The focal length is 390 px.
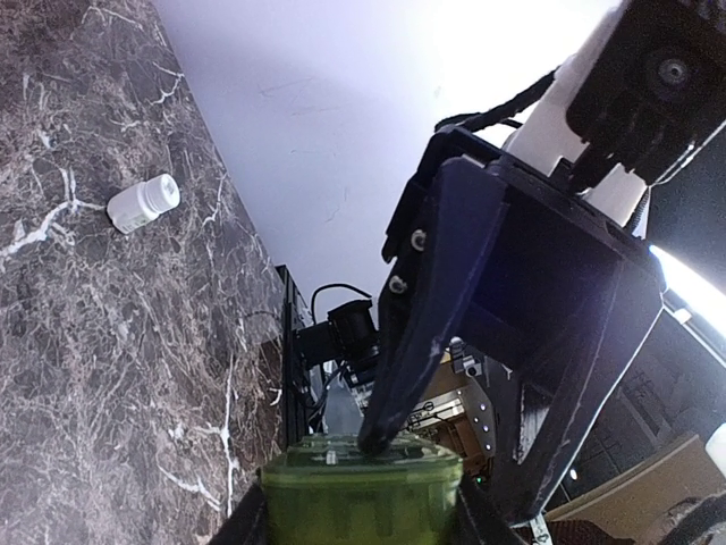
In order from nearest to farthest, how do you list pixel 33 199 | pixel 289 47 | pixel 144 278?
pixel 33 199 < pixel 144 278 < pixel 289 47

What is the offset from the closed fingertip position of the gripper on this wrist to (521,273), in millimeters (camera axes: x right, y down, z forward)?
(54, -54, 31)

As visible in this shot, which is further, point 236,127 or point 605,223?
point 236,127

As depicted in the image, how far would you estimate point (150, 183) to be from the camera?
243 millimetres

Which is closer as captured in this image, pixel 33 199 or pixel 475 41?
pixel 33 199

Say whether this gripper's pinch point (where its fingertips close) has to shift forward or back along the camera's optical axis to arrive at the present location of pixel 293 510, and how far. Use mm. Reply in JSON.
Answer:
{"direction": "back", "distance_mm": 28}

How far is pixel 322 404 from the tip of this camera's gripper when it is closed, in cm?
54.2

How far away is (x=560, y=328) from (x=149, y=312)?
26.3cm

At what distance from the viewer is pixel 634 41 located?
0.06 meters

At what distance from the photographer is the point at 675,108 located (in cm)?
7.0

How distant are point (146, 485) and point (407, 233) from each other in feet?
0.66

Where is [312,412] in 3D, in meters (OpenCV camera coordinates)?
(-0.061, 0.210, 0.563)

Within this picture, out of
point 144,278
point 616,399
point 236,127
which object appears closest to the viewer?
point 144,278

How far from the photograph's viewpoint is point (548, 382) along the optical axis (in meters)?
0.12

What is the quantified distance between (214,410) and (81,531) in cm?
18.2

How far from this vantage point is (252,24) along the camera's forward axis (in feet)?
1.74

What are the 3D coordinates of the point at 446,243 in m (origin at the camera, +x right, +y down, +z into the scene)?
(0.024, -0.008, 0.097)

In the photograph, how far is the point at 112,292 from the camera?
8.86 inches

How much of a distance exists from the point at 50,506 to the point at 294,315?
557 mm

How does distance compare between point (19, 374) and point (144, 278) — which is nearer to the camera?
point (19, 374)

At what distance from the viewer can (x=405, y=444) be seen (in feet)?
0.29

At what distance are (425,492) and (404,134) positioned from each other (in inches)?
26.90

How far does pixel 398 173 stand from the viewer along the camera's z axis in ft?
2.35

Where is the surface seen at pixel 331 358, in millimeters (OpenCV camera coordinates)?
(-33, 130, 594)

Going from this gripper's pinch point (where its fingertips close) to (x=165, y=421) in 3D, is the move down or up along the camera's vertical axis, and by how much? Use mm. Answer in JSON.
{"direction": "down", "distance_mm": 45}

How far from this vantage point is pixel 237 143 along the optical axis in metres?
0.63

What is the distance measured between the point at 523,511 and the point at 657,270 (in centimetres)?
9.3
